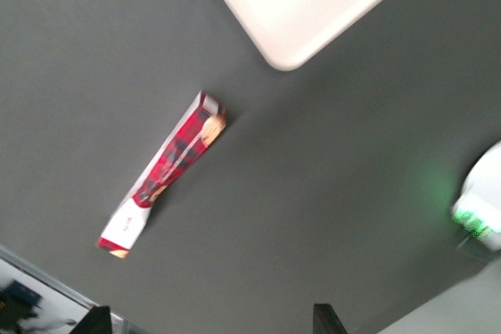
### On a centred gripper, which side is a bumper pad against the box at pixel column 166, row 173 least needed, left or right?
right

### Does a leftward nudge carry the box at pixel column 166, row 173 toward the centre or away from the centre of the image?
away from the centre

